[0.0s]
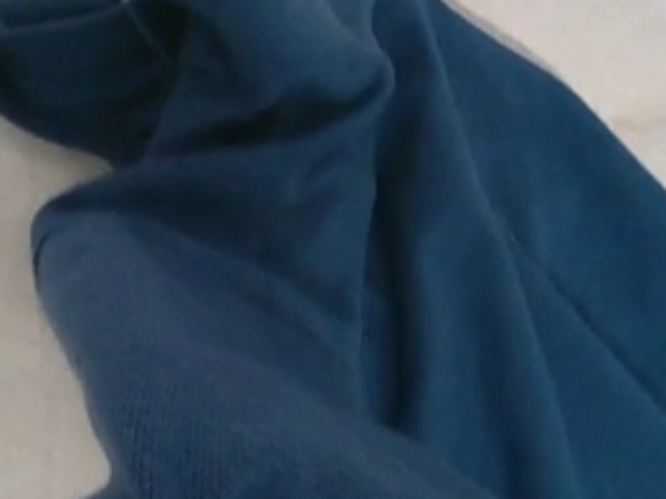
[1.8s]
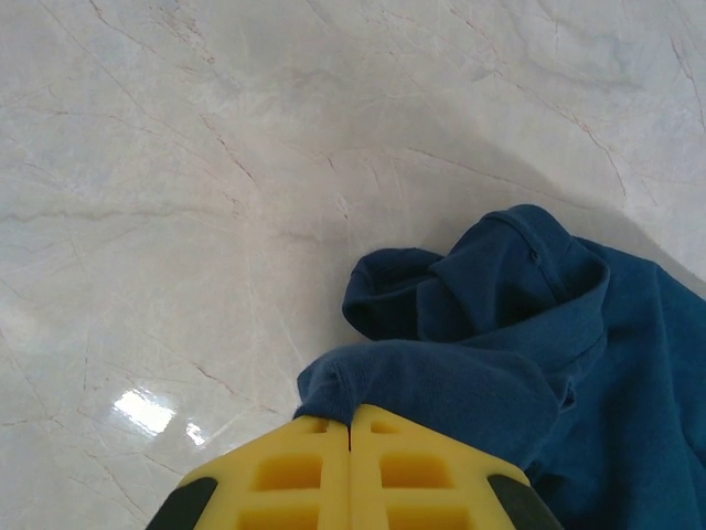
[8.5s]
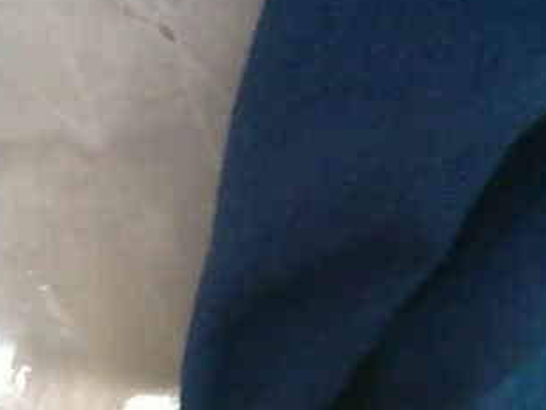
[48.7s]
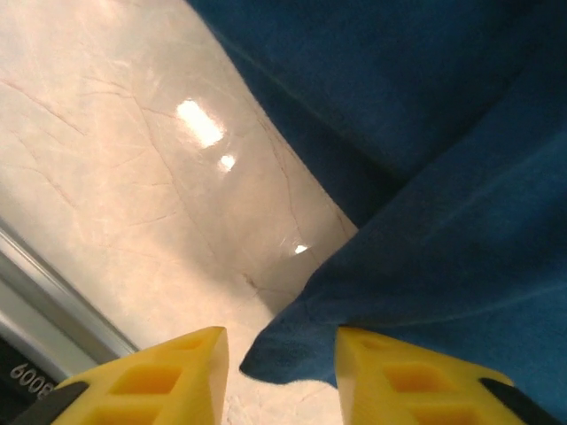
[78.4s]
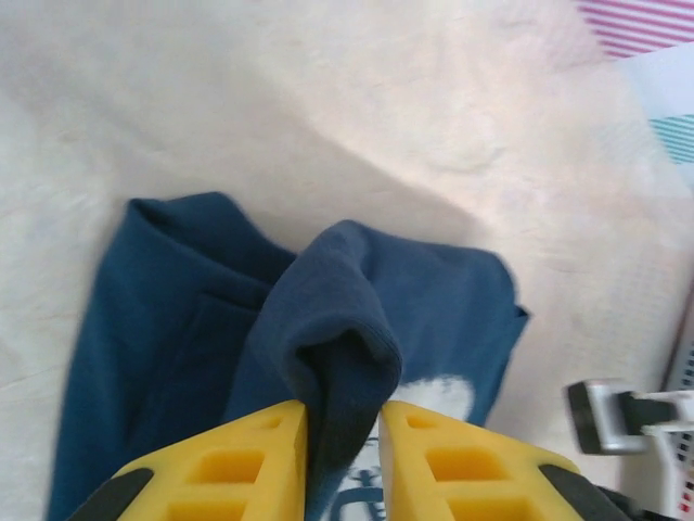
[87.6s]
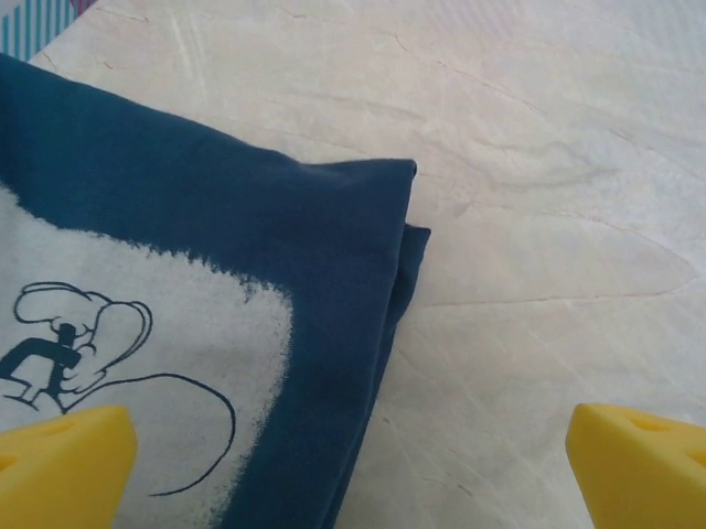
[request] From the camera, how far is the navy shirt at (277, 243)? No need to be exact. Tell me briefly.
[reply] Around 155mm.
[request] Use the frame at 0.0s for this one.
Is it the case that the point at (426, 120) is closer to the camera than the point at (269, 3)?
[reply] no
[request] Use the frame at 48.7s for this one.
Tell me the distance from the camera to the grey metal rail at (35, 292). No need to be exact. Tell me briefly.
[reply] 120mm or so.
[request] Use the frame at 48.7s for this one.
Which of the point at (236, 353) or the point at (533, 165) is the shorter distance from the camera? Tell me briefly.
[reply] The point at (533, 165) is closer.
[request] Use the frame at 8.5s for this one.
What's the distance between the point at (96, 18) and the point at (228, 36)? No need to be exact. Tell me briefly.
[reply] 17mm or so.
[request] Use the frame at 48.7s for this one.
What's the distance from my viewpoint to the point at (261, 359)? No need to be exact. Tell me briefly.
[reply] Roughly 100mm from the viewpoint.
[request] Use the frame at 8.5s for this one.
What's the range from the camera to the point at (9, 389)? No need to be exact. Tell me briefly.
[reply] The camera is 103mm from the point at (9, 389).
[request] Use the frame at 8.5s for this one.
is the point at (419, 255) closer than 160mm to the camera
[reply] yes
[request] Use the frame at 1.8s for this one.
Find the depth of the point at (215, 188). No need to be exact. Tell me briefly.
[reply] About 214mm.
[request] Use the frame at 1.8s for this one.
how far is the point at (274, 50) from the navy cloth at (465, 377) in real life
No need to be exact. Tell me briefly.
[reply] ~179mm
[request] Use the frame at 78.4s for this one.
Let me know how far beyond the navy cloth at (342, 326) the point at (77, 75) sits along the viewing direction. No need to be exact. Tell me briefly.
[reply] 36mm more distance.
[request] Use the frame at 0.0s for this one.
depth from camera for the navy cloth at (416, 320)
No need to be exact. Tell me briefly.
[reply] That's 323mm.
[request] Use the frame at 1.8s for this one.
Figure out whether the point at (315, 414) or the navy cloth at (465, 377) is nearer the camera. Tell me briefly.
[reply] The point at (315, 414).
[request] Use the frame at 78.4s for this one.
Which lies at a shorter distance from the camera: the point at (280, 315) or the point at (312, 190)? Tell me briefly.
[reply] Should be the point at (280, 315).
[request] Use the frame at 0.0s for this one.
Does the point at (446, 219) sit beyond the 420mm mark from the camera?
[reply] no
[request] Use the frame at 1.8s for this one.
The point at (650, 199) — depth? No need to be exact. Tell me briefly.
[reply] I'd say 226mm.
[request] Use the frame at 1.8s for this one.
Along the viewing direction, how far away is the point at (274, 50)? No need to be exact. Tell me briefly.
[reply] That's 212mm.
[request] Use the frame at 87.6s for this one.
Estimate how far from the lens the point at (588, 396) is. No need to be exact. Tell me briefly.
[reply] Maybe 152mm.
